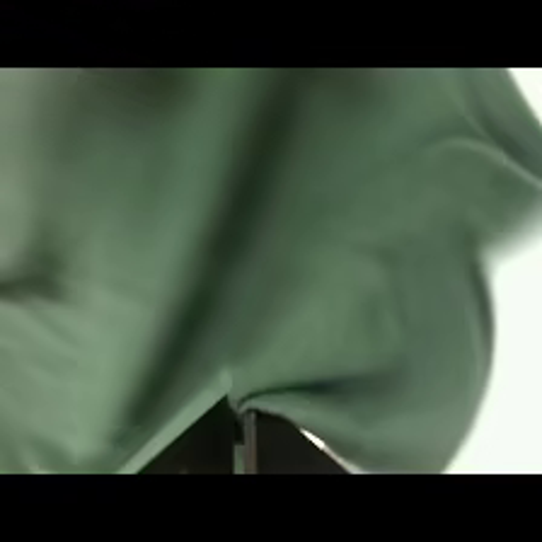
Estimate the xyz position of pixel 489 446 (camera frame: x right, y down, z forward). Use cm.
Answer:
(9.0, 5.1, 19.6)

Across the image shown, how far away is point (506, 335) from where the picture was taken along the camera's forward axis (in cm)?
17.9

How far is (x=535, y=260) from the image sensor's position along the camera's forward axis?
16.7 cm

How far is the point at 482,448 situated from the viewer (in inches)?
7.80

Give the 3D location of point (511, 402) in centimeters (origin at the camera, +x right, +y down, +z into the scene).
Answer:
(9.2, 3.4, 18.6)

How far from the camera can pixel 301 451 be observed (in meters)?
0.143

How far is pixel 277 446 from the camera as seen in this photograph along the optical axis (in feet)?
0.483

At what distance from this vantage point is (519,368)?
0.180 m

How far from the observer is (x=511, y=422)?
188mm

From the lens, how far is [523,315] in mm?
174

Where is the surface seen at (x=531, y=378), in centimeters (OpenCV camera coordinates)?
(9.5, 2.5, 17.9)

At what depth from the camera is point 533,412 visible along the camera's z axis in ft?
0.598
